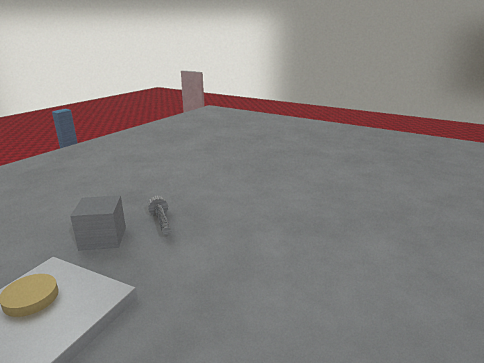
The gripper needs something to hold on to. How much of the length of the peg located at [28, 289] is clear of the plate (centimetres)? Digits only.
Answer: 0.9
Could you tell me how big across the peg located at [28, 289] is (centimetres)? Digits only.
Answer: 4.0
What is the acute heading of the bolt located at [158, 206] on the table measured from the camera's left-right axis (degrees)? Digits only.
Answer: 69
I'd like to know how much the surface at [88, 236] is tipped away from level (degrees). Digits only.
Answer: 90
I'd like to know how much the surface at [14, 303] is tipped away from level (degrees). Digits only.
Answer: 0
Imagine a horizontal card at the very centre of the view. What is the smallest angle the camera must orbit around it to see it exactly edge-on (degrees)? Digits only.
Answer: 24
